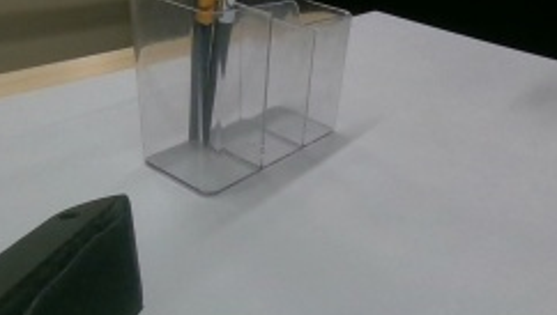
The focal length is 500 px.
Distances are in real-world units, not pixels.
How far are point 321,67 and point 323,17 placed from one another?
41 mm

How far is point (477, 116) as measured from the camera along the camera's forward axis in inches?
16.23

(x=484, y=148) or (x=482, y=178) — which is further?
(x=484, y=148)

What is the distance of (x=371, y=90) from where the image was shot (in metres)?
0.442

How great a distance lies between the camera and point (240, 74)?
0.260 m

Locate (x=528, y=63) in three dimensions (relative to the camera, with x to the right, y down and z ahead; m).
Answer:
(0.289, -0.110, 0.555)

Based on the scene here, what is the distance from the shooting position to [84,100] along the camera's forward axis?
37.4 cm

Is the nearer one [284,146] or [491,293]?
[491,293]

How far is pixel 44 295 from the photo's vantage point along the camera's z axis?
0.218 feet

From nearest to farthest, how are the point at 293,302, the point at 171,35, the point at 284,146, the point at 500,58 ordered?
1. the point at 293,302
2. the point at 171,35
3. the point at 284,146
4. the point at 500,58

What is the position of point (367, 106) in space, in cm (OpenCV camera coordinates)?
(7.4, -4.2, 41.0)

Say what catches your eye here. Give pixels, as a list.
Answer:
- clear plastic organiser (238, 77)

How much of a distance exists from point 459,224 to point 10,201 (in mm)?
238

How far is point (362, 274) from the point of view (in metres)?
0.233

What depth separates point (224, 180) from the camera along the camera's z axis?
283 millimetres

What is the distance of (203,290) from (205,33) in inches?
4.60

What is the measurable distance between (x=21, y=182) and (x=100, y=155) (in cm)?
4.5

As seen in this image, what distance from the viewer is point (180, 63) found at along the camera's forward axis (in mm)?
254
